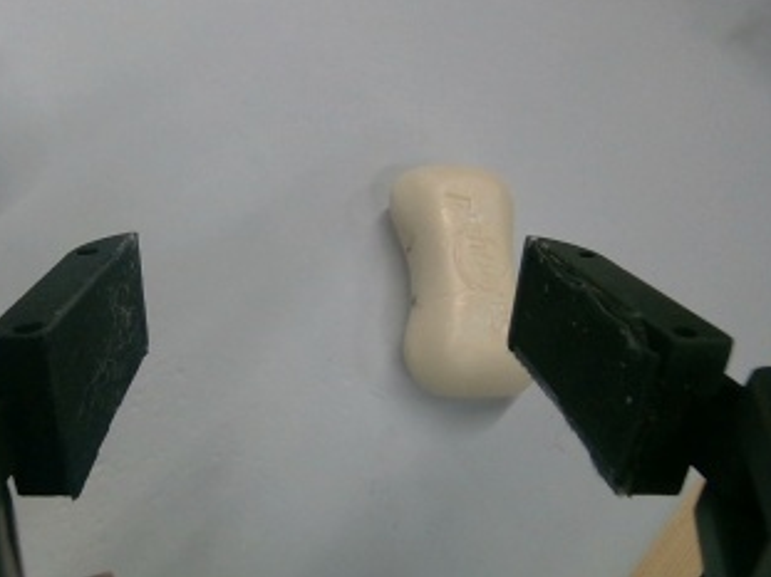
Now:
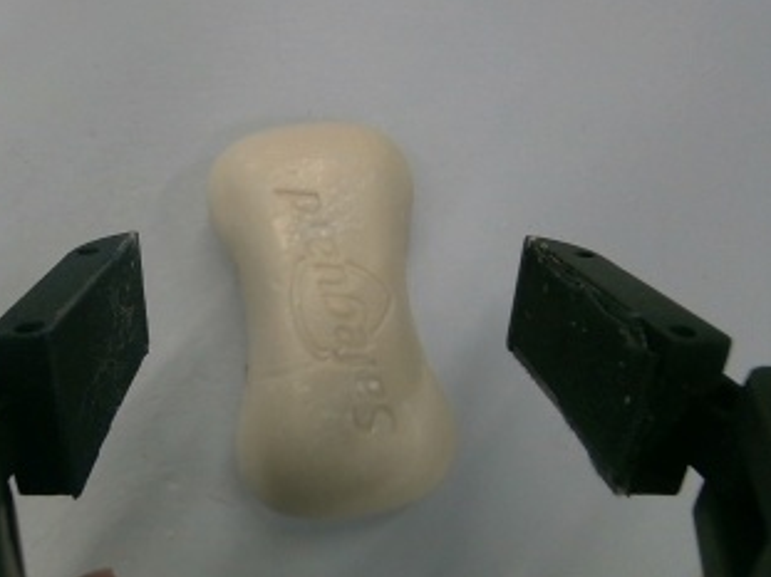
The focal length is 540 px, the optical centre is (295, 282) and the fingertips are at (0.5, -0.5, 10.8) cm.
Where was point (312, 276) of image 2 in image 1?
[467, 242]
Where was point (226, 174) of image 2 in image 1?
[412, 181]
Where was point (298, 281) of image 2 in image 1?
[458, 244]
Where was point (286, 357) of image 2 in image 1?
[450, 286]
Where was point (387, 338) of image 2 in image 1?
[509, 283]
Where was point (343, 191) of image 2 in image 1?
[483, 200]
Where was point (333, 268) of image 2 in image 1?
[478, 240]
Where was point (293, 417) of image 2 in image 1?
[455, 319]
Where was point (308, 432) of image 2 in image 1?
[465, 329]
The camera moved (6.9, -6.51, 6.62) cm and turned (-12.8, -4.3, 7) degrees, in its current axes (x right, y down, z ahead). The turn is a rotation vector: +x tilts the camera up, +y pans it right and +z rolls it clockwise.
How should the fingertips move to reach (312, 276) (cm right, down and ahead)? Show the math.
In image 1: (467, 242)
Lens distortion: small
With the camera's turn undone = (467, 242) rotated by (12.8, 4.3, -7) degrees = (508, 88)
Parallax in x = 508 - 312 = 196 px
Pixels from centre = 508 - 295 = 213 px
Depth = (focal length * move right - pixels from centre * move ahead) / parallax = (540 * 6.9 - 213 * 6.62) / 196 = (3726 - 1410.06) / 196 = 2315.94 / 196 = 11.8 cm
Right of the camera = (x - centre x) * depth / focal length = (312 - 295) * 11.8 / 540 = 0.4 cm
Down from the camera = (y - centre y) * depth / focal length = (276 - 282) * 11.8 / 540 = -0.1 cm
Offset = (right, down, depth) - fingertips = (0.4, -0.1, 11.8) - (0.5, -0.5, 10.8) = (-0.1, 0.4, 1.0) cm
Between the fingers? maybe
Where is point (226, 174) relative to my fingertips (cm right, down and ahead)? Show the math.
In image 1: (412, 181)
Lens distortion: small
With the camera's turn undone = (412, 181) rotated by (12.8, 4.3, -7) degrees = (443, 27)
Parallax in x = 443 - 226 = 217 px
Pixels from centre = 443 - 295 = 148 px
Depth = (focal length * move right - pixels from centre * move ahead) / parallax = (540 * 6.9 - 148 * 6.62) / 217 = (3726 - 979.76) / 217 = 2746.24 / 217 = 12.7 cm
Right of the camera = (x - centre x) * depth / focal length = (226 - 295) * 12.7 / 540 = -1.6 cm
Down from the camera = (y - centre y) * depth / focal length = (174 - 282) * 12.7 / 540 = -2.5 cm
Offset = (right, down, depth) - fingertips = (-1.6, -2.5, 12.7) - (0.5, -0.5, 10.8) = (-2.1, -2.0, 1.9) cm
Between the fingers? no
